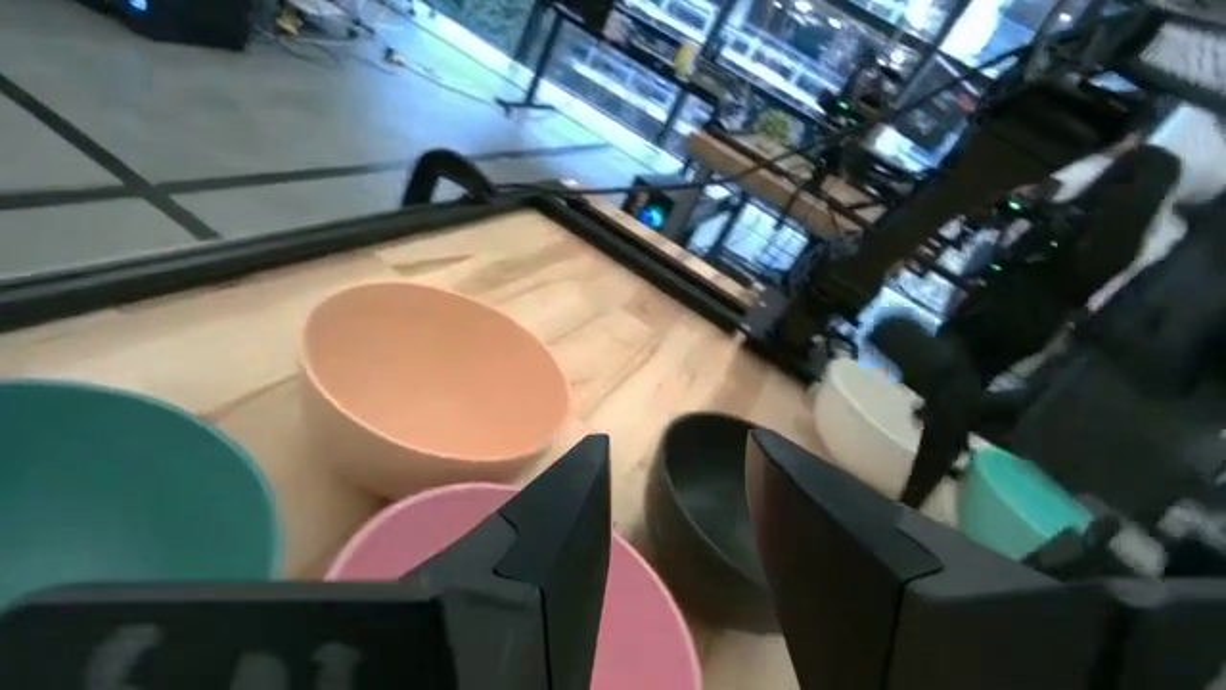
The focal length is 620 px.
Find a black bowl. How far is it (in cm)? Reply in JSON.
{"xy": [703, 552], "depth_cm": 32.8}
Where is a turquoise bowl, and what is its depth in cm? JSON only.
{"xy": [138, 501], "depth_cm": 24.3}
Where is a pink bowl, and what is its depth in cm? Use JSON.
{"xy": [644, 648], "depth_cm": 27.2}
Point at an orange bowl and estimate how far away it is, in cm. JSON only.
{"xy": [435, 393], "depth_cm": 40.5}
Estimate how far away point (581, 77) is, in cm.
475.5
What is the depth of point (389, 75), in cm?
410.9
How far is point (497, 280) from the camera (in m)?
0.60
